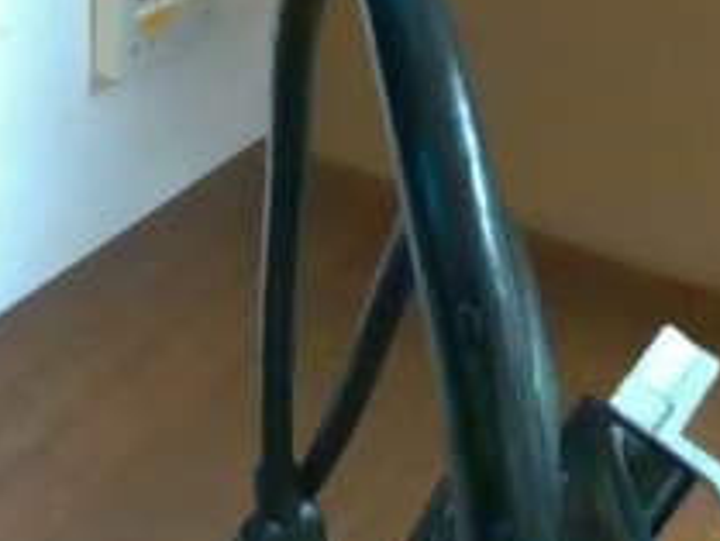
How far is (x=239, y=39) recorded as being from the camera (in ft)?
3.073

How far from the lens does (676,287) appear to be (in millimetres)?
894

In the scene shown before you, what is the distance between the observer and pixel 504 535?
0.071 m

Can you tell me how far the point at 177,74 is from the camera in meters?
0.875

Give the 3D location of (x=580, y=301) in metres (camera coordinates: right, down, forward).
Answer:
(0.173, 0.024, 0.866)

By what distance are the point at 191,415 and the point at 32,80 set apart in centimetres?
23.2

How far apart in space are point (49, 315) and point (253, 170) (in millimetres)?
246

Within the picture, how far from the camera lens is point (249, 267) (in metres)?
0.865

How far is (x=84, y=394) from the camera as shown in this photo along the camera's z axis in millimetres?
737

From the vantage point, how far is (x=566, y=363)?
801mm

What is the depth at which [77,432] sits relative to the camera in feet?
2.322

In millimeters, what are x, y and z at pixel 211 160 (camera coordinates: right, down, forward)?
(-121, -95, 969)

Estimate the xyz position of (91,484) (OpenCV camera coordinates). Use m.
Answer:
(-0.146, 0.117, 0.675)

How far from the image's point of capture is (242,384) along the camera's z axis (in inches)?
29.67
